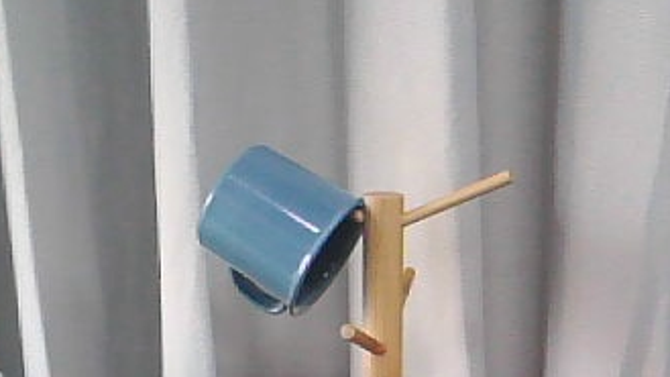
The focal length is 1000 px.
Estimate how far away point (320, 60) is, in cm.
66.6
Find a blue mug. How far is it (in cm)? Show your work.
Position in the image: (282, 227)
Opposite edges: (213, 188), (337, 271)
Size in pixels = √((337 - 213)² + (271 - 188)²) = 149 px
Actual size ≈ 8.2 cm
Depth = focal length × actual size / size in pixels = 1000 × 8.2 / 149 = 55.0 cm
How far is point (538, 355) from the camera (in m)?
0.685
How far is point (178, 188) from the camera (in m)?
0.664
